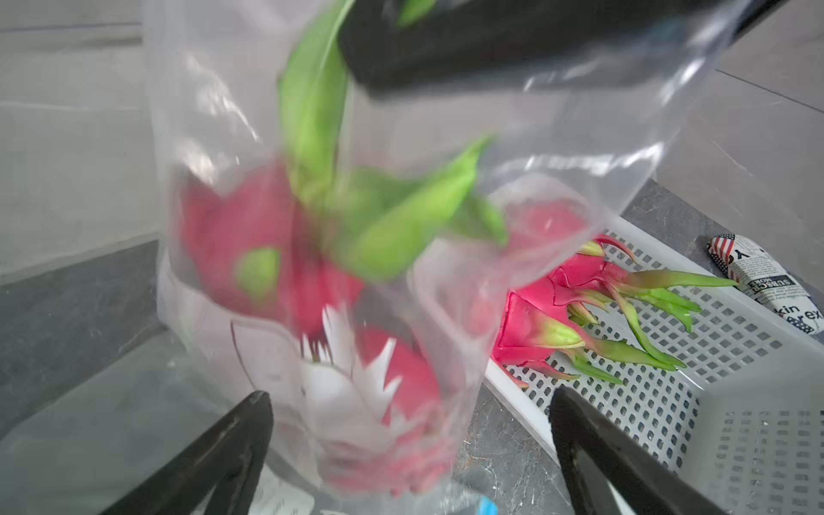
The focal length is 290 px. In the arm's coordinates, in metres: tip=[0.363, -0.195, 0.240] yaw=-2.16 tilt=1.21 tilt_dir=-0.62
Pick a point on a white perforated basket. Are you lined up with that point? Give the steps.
White perforated basket: at (728, 419)
Where the gripper would land if lowered straight down: (392, 484)
Gap right in the picture: about 0.347 m
Gap up in the picture: about 0.050 m
Picture right, in the arm's axes = (cos(yaw), sin(yaw)) = (cos(-2.16), sin(-2.16)) = (-0.556, -0.831)
Picture up, in the arm's axes = (-sin(yaw), cos(yaw)) = (0.831, -0.556)
Move = gap right * picture right + gap up * picture up = 0.347 * (-0.556, -0.831) + 0.050 * (0.831, -0.556) = (-0.151, -0.316) m
Target = tip + move = (0.363, -0.195) + (-0.151, -0.316) = (0.212, -0.511) m
Distance to move = sqrt((-0.151)^2 + (-0.316)^2) = 0.350 m
Lined up (within 0.02 m)? 0.350 >= 0.02, so no
